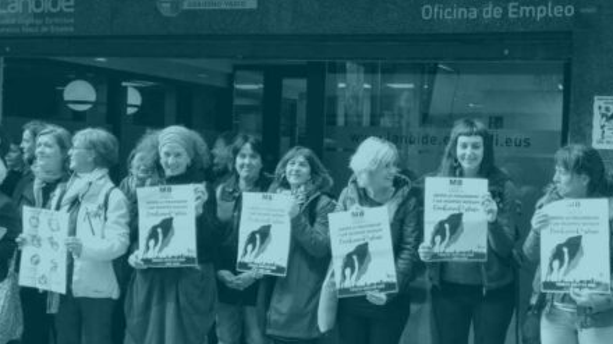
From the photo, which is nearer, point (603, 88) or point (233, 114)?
point (603, 88)

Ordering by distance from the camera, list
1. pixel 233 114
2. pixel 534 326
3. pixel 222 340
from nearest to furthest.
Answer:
pixel 534 326, pixel 222 340, pixel 233 114

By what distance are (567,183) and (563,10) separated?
1.74 metres

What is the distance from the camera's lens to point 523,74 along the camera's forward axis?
287 inches

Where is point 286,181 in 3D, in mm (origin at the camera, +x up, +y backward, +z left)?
(-60, -6321, 125)

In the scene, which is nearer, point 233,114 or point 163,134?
point 163,134

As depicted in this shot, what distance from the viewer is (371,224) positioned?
5742 millimetres

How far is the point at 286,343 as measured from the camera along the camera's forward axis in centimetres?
620

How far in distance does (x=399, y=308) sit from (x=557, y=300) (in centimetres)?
93

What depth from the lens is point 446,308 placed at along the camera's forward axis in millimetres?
5779

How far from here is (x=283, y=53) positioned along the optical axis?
7.52 m

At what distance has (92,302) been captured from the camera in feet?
20.3

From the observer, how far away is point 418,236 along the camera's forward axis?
5.83 metres

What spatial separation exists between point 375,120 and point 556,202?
2640 mm

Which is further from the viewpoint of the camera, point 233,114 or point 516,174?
point 233,114

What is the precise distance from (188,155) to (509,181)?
6.23ft

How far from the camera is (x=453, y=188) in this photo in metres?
5.58

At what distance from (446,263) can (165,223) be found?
165 cm

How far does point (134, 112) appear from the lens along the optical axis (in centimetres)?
956

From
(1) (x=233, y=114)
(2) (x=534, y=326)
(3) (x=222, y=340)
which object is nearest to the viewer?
(2) (x=534, y=326)

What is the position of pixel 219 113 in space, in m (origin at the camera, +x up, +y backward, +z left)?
(0.52, -9.13, 0.78)

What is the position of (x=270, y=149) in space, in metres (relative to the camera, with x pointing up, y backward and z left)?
(0.19, -8.59, 0.30)

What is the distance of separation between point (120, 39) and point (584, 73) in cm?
359
